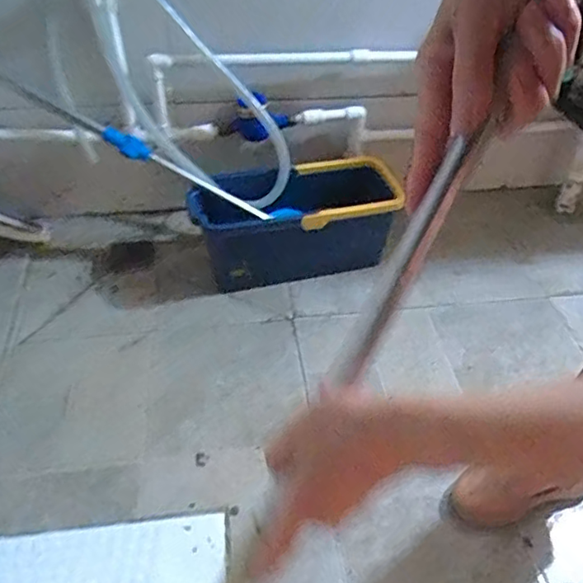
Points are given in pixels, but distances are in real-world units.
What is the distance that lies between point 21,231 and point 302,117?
0.687 m

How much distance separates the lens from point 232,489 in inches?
37.32

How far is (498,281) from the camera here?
4.315ft

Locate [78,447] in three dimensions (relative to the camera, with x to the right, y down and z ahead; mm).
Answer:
(-365, 267, 1007)

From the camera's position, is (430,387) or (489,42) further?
(430,387)

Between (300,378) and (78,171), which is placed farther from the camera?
(78,171)

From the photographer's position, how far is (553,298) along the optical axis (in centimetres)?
128.1

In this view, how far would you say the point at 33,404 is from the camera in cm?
105.7

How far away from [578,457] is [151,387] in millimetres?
902

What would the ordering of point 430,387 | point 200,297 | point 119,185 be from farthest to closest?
point 119,185
point 200,297
point 430,387

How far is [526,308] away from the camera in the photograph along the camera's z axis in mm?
1258

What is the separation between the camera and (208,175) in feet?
4.153

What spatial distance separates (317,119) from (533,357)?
2.310 ft

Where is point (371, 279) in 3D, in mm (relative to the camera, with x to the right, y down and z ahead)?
(182, -27, 1297)

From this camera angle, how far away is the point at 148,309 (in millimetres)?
1243

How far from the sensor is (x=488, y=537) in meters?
0.894

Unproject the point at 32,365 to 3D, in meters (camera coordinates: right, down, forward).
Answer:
(-0.497, 0.142, 1.122)

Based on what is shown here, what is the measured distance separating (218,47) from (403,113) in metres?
0.463

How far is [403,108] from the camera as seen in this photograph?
4.460ft

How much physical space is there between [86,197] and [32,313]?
1.081ft

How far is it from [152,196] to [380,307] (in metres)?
0.644

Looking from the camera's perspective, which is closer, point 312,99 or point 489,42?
point 489,42

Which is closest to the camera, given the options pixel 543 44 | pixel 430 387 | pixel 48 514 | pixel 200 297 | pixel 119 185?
pixel 543 44
